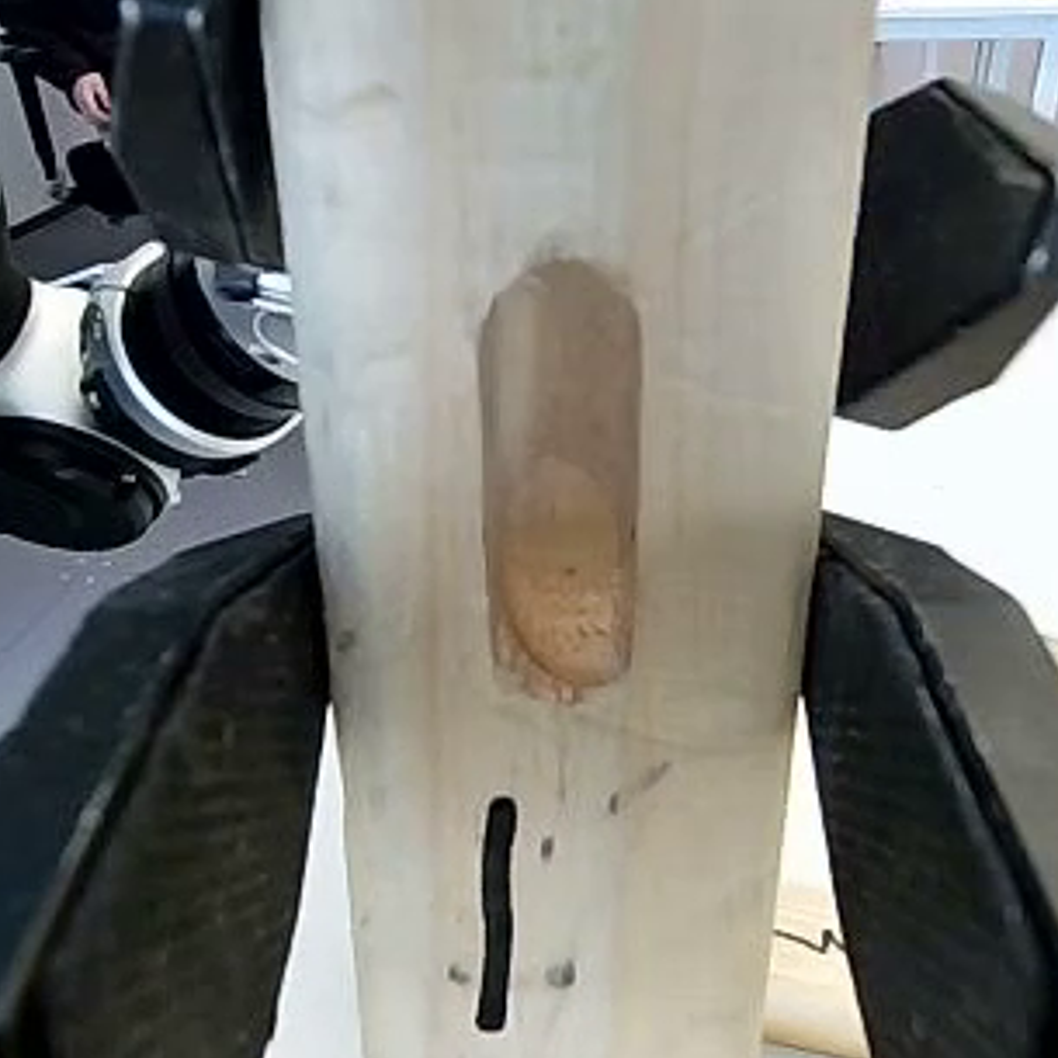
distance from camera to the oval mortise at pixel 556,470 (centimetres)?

7.8 cm

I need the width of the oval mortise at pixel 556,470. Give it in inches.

0.4 in

